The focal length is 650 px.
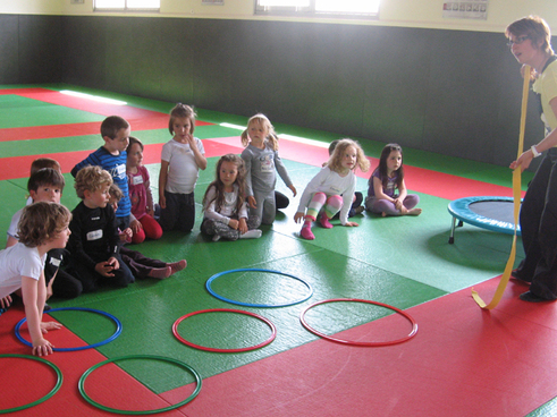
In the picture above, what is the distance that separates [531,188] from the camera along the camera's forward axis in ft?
16.2

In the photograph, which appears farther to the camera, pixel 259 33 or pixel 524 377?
pixel 259 33

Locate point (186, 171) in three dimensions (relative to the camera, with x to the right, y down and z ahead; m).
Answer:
(-0.86, -0.34, 6.03)

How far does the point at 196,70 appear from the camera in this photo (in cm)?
1513

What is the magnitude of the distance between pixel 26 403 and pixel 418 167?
7378 mm

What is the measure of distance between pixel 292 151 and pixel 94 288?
6073 mm

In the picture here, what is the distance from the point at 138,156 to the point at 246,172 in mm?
997

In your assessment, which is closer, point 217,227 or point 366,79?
point 217,227

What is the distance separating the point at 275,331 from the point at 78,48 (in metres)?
16.6

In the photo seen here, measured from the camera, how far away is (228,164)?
18.8ft

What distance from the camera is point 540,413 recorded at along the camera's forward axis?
10.9 ft

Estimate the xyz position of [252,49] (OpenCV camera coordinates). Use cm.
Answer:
(-55, -335, 1363)

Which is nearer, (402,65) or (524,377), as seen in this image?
(524,377)

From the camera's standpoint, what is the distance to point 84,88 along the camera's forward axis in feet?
58.8

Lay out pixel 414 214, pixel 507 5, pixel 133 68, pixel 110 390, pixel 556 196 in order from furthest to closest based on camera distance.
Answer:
1. pixel 133 68
2. pixel 507 5
3. pixel 414 214
4. pixel 556 196
5. pixel 110 390

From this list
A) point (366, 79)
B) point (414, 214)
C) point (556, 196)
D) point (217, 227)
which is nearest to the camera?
point (556, 196)

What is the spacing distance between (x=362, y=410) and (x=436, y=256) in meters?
2.69

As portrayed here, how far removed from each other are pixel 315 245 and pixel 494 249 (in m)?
1.62

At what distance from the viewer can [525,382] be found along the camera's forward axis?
361 cm

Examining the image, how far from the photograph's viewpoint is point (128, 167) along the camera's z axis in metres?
5.69

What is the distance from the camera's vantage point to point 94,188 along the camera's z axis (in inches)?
174

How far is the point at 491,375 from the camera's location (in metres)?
3.68

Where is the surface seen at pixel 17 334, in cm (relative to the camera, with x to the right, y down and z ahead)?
(-154, 75, 380)
